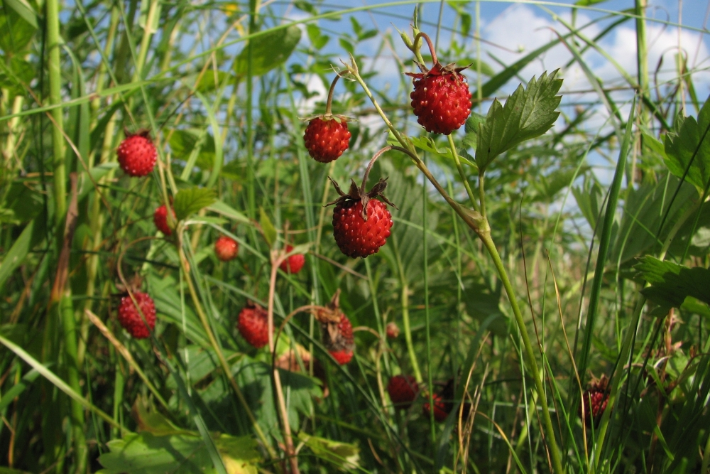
Edge to edge, the red wild strawberry at <440, 96> spans 1.1 centimeters.
In the real scene, the red wild strawberry at <440, 96> and the green leaflet at <518, 118> are separated by 1.4 centimeters, point to point.
Looking through the camera, the curved stem at <461, 172> is about 13.0 centimeters away.
The span of the curved stem at <461, 172> from edge to edge is 0.1 centimeters.
Lengthwise, the curved stem at <461, 172> comes in at around 1.5 centimeters.
